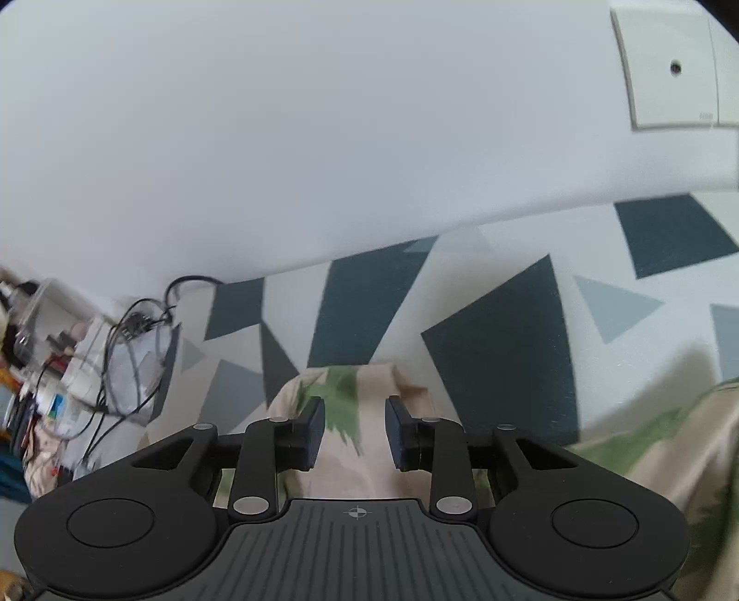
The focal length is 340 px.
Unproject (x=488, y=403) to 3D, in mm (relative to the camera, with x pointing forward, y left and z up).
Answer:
(181, -77, -45)

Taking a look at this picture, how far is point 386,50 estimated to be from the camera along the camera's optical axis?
0.161m

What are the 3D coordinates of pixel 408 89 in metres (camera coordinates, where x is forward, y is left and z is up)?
(0.184, -0.037, 0.149)

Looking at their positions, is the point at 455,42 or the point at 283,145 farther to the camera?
the point at 283,145

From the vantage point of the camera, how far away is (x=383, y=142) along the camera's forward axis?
0.226 m

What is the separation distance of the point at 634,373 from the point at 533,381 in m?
0.061

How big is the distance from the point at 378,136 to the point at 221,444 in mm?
223

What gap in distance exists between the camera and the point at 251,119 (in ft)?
0.740

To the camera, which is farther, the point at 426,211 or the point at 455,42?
the point at 426,211

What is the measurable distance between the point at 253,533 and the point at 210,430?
0.139ft

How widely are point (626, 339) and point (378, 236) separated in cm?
22.4

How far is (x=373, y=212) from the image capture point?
29.0 centimetres

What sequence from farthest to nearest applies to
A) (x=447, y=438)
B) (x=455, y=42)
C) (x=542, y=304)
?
(x=542, y=304), (x=455, y=42), (x=447, y=438)

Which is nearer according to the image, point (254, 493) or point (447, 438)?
point (254, 493)

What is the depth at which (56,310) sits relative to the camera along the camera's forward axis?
1.794ft

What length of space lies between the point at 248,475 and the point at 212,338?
0.328m

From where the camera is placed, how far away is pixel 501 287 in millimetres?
215

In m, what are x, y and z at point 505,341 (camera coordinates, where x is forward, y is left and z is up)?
(0.195, -0.093, -0.012)

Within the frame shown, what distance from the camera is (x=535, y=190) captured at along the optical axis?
8.80 inches

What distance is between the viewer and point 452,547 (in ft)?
0.151

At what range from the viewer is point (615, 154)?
6.63 inches

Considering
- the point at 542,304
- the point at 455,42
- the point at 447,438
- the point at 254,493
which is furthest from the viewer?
the point at 542,304

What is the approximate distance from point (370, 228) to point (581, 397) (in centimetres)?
22.4
